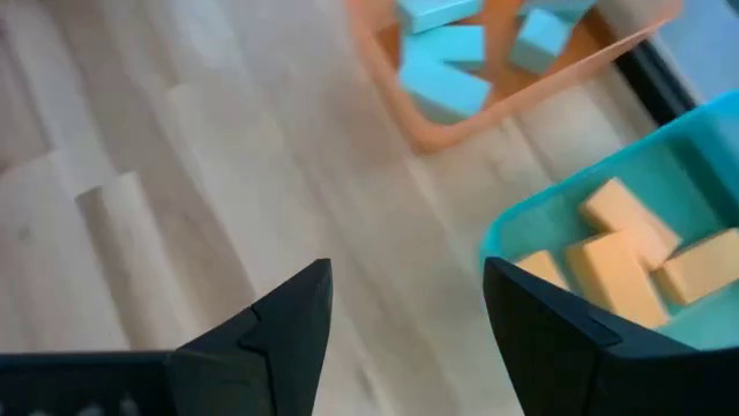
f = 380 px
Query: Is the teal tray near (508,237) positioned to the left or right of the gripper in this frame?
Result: right
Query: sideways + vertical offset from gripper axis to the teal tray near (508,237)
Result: 8.3 cm to the right; 5.8 cm down
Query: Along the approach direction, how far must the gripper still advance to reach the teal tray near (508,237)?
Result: 14.9 cm
